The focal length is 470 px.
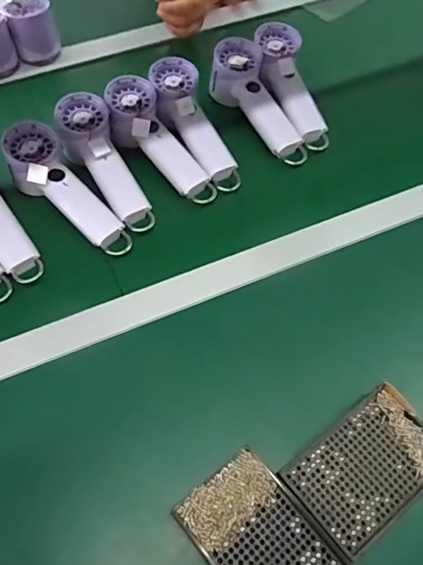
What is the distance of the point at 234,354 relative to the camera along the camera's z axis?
1.800 feet

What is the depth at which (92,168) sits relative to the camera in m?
0.585

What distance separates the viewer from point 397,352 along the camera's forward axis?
0.566 m

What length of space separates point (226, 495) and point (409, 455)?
0.563 ft

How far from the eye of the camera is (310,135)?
0.646 m

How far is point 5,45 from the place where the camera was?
69.4 cm

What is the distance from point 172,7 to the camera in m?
0.688

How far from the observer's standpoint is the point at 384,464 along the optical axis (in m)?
0.425

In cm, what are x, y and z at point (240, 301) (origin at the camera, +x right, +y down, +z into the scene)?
(3.3, 2.2, 54.4)

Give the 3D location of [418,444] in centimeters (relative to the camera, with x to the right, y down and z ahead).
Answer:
(18.7, 14.7, 42.9)

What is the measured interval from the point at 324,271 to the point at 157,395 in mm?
237

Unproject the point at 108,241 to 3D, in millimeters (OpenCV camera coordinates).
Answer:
(-119, -46, 545)

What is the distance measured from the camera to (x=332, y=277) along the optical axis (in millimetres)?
559

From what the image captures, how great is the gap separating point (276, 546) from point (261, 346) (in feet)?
0.756

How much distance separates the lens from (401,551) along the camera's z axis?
2.123ft

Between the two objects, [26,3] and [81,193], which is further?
[26,3]

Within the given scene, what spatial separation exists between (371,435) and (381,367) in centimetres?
15.1

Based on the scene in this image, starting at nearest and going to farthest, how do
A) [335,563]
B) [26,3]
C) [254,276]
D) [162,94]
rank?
1. [335,563]
2. [254,276]
3. [162,94]
4. [26,3]

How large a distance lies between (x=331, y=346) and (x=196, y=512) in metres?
0.274

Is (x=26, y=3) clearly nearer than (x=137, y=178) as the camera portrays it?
No

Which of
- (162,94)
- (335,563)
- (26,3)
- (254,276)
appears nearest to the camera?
(335,563)

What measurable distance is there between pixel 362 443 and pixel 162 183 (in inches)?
14.72

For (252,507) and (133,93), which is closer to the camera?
(252,507)
